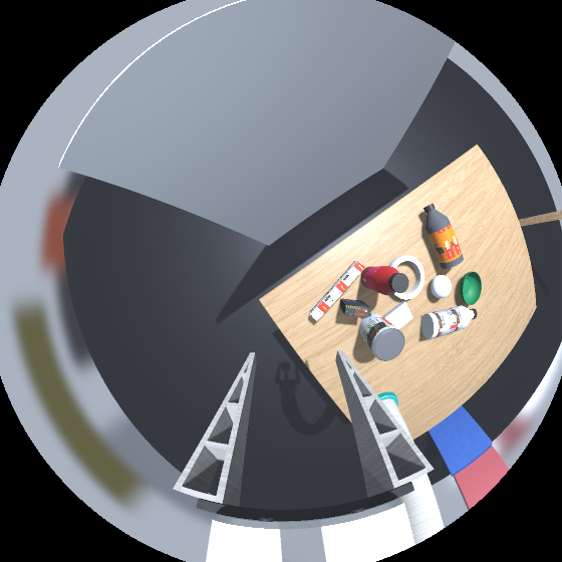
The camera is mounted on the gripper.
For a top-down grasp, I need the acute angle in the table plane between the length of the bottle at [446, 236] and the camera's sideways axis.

63 deg

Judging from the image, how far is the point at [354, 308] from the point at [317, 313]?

80 millimetres

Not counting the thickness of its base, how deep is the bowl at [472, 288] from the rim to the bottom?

34 millimetres

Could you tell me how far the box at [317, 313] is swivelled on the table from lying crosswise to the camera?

49 deg

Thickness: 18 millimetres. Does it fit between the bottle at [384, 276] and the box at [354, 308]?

yep

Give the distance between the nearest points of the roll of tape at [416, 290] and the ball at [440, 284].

26 millimetres

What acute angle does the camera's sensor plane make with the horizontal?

12 deg

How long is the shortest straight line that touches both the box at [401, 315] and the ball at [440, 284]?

75 millimetres

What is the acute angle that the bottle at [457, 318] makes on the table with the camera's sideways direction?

7 deg

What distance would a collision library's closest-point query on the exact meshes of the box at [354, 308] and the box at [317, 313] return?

14 millimetres

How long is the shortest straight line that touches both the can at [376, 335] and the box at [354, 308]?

23 millimetres

